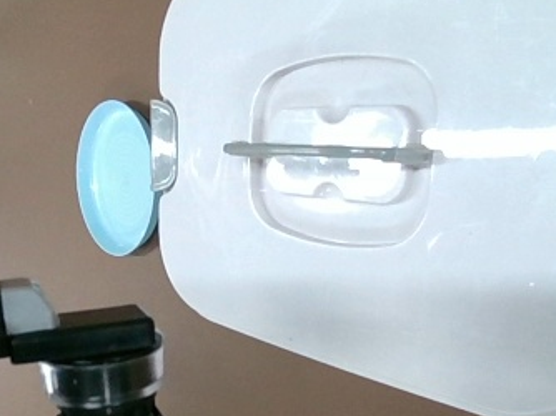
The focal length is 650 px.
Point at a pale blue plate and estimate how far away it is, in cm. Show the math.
Position in the image: (114, 172)
Edges: (106, 102), (124, 253)
Size in the image = √((124 − 106)² + (253 − 102)²) = 152 px
True size ≈ 18.6 cm
Depth = focal length × true size / size in the image = 650 × 18.6 / 152 = 79.5 cm
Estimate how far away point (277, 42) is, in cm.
36.7
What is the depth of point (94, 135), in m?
0.83
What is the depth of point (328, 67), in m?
0.34
